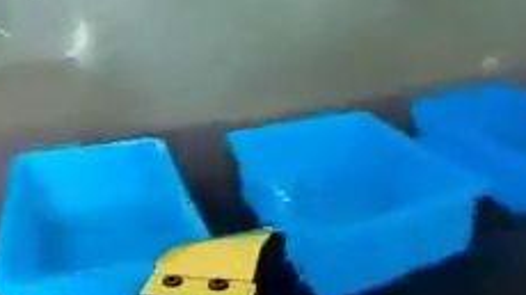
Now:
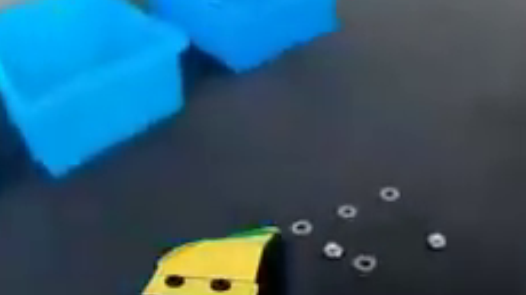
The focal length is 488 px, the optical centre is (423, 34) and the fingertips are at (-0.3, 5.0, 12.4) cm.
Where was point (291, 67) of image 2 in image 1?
out of view
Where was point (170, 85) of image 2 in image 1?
[461, 229]
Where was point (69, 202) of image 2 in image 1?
out of view
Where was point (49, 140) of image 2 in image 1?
[322, 270]
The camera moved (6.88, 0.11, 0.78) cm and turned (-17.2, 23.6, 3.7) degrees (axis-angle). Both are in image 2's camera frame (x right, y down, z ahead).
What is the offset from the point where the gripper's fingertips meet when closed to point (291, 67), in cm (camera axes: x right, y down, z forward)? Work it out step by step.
In image 1: out of view, so can't triangulate
Depth by eye: about 35.6 cm
Right of the camera: about -9.9 cm
Down from the camera: about 2.5 cm
Offset = (right, down, depth) - fingertips = (-9.9, 2.5, 35.6) - (-0.3, 5.0, 12.4) = (-9.6, -2.5, 23.2) cm
Between the fingers? no
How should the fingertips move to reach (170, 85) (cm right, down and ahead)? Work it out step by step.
In image 1: (461, 229)
Lens distortion: too large to triangulate
Depth by eye: about 28.0 cm
Right of the camera: about -16.1 cm
Down from the camera: about 3.3 cm
Offset = (right, down, depth) - fingertips = (-16.1, 3.3, 28.0) - (-0.3, 5.0, 12.4) = (-15.8, -1.7, 15.6) cm
Between the fingers? no
